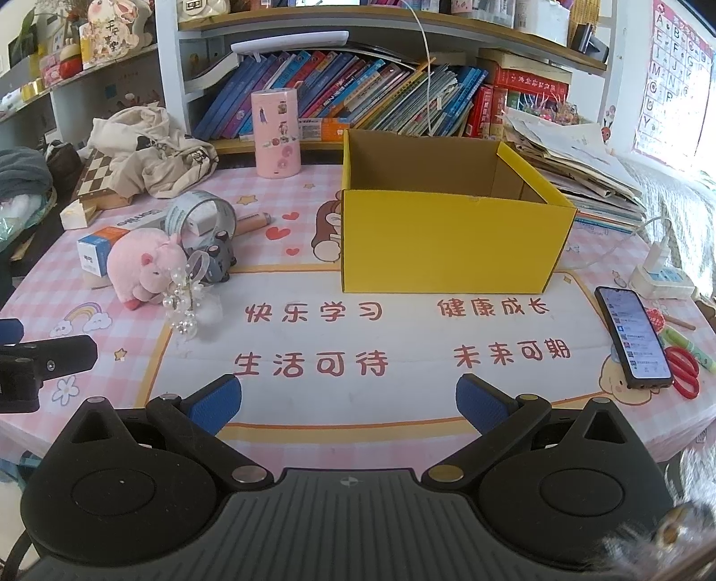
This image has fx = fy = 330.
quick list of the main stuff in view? Open yellow box, books, plush pig, pink cylinder, phone, scissors, papers, gripper
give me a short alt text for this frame Gripper facing a cluttered kids' study desk
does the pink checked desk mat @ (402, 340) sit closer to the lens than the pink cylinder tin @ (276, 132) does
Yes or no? yes
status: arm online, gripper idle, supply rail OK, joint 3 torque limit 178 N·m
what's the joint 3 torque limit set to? The joint 3 torque limit is 178 N·m.
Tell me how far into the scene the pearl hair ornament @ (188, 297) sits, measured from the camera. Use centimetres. ~28.3 cm
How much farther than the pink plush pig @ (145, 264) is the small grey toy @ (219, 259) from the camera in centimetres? ~6.4 cm
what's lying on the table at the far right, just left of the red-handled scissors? It's a smartphone with its screen lit.
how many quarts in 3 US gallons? 12 quarts
